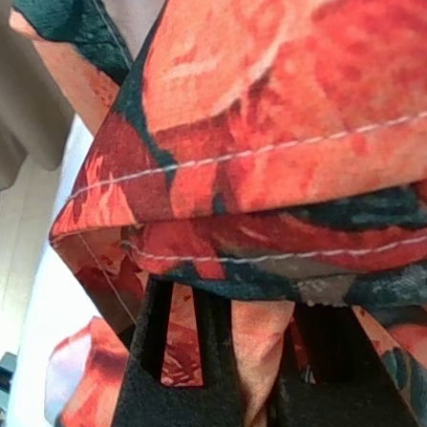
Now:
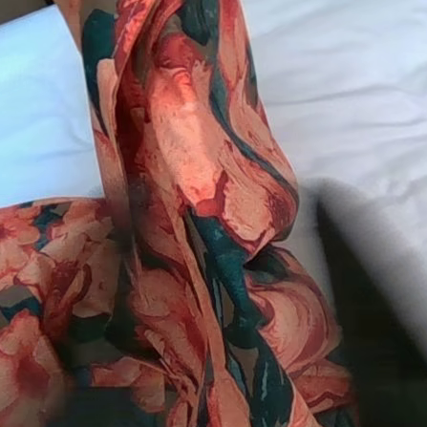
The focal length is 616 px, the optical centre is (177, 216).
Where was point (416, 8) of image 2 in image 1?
out of view
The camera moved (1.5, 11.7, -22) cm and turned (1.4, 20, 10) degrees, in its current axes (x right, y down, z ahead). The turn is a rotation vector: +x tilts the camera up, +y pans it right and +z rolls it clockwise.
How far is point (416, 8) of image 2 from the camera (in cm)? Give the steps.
Match in image 1: out of view, so can't triangulate
Depth ≈ 67.5 cm
